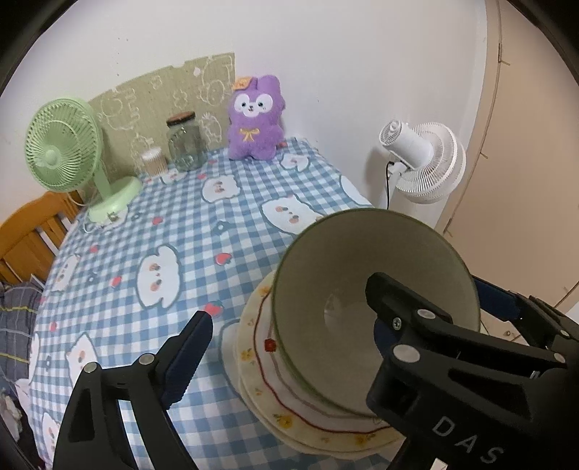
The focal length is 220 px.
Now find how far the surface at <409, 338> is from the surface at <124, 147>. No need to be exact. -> 69 centimetres.
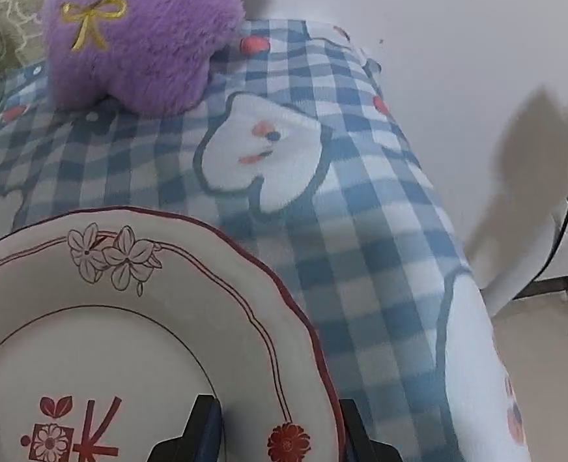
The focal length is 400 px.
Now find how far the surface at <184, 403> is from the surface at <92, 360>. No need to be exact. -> 4 centimetres.
